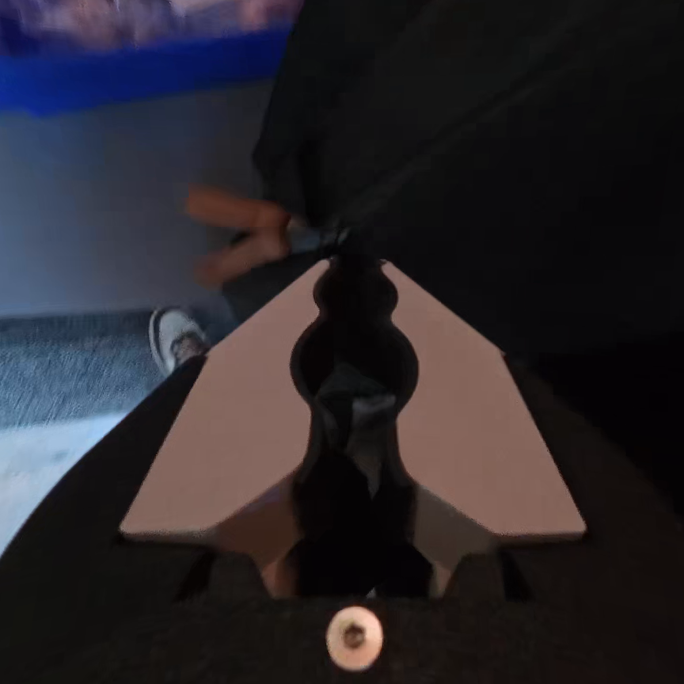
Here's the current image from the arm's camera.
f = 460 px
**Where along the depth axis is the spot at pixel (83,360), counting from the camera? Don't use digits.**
nine hundred seventy-eight millimetres

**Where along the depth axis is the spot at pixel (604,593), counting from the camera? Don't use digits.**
fifty-eight millimetres

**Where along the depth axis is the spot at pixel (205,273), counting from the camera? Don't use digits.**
two hundred twenty-one millimetres

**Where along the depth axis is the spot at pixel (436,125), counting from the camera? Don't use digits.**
one hundred thirty-seven millimetres

